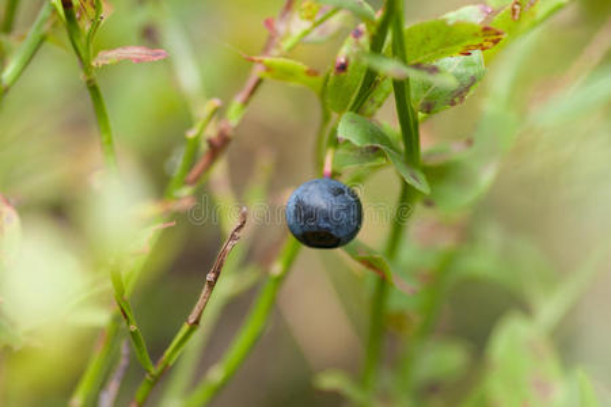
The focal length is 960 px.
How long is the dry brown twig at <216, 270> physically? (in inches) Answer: About 0.5 in, I think.
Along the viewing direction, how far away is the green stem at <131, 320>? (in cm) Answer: Approximately 10.4 cm.
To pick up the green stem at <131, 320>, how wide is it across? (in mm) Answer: 1 mm, roughly.
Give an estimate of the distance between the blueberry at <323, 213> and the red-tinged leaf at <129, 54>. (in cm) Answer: 2.8 cm
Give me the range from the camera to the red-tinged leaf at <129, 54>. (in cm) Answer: Depth: 10.5 cm.
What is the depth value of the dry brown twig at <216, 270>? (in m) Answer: Its depth is about 0.099 m.
